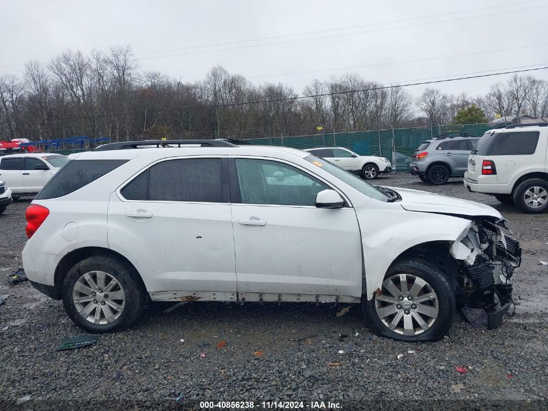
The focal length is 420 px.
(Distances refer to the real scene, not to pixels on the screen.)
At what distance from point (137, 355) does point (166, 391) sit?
673 mm

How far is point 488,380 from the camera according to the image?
3143 mm

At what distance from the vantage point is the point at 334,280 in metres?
3.76

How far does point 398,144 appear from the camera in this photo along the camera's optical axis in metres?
24.2

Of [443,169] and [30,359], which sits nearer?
[30,359]

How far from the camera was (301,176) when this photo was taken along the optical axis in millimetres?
3939

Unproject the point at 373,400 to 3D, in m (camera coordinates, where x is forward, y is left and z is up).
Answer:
(2.98, -0.70, -1.37)

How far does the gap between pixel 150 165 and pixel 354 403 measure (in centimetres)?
277

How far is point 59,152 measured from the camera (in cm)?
3462

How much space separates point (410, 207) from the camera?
3809 millimetres

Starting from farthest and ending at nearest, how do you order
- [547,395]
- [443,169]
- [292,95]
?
[292,95], [443,169], [547,395]

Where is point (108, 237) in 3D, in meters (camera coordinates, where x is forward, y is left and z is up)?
(3.92, 1.53, -0.29)

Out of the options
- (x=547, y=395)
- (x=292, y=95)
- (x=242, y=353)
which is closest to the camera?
(x=547, y=395)

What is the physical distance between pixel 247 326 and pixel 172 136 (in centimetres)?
3886

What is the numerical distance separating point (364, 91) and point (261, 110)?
15.6 m

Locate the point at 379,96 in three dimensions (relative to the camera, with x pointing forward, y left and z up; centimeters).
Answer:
(5634, -1396, 1448)

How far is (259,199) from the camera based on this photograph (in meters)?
3.91

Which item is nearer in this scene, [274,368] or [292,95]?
[274,368]

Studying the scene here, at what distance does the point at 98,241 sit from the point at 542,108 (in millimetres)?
76083

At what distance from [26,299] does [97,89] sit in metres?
50.0

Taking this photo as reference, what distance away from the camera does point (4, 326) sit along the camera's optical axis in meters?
4.43

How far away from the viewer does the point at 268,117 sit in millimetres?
45375

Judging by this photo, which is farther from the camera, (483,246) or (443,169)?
(443,169)
